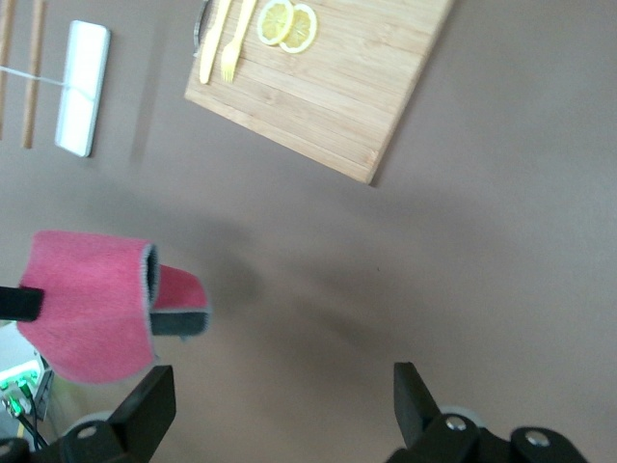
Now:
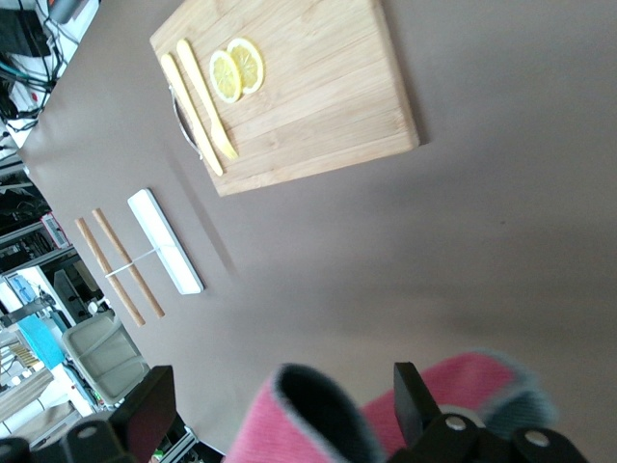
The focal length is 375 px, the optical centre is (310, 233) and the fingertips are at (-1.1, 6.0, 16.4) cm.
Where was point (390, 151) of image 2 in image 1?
[348, 173]
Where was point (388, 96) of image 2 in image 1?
[376, 139]
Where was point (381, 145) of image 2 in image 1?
[346, 164]
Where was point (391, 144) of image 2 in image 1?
[353, 169]
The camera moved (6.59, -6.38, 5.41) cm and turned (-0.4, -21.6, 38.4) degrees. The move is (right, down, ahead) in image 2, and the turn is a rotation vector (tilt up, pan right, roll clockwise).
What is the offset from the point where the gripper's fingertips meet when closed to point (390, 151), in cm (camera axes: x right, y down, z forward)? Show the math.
Same point in image 1: (348, 173)
Lens distortion: small
With the camera's turn undone = (348, 173) rotated by (0.4, 21.6, -38.4) degrees = (439, 105)
Disparity in x = 439 - 390 = 49 px
Pixels from centre = 439 - 310 = 129 px
Depth = (focal length * move right - pixels from centre * move ahead) / disparity = (375 * 6.59 - 129 * 5.41) / 49 = (2471.25 - 697.89) / 49 = 1773.36 / 49 = 36.2 cm
Right of the camera = (x - centre x) * depth / focal length = (390 - 310) * 36.2 / 375 = 7.7 cm
Down from the camera = (y - centre y) * depth / focal length = (151 - 233) * 36.2 / 375 = -7.9 cm
From the fingertips = (right, down, depth) - fingertips = (7.7, -7.9, 36.2) - (-1.1, 6.0, 16.4) = (8.8, -13.9, 19.8) cm
Is that point where the fingertips would close? no
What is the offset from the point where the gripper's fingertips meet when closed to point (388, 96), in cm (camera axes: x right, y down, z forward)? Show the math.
Same point in image 1: (376, 139)
Lens distortion: small
With the camera's turn undone = (376, 139) rotated by (0.4, 21.6, -38.4) degrees = (440, 54)
Disparity in x = 440 - 388 = 52 px
Pixels from centre = 440 - 310 = 130 px
Depth = (focal length * move right - pixels from centre * move ahead) / disparity = (375 * 6.59 - 130 * 5.41) / 52 = (2471.25 - 703.3) / 52 = 1767.95 / 52 = 34.0 cm
Right of the camera = (x - centre x) * depth / focal length = (388 - 310) * 34.0 / 375 = 7.1 cm
Down from the camera = (y - centre y) * depth / focal length = (96 - 233) * 34.0 / 375 = -12.4 cm
From the fingertips = (right, down, depth) - fingertips = (7.1, -12.4, 34.0) - (-1.1, 6.0, 16.4) = (8.2, -18.4, 17.6) cm
Is that point where the fingertips would close? no
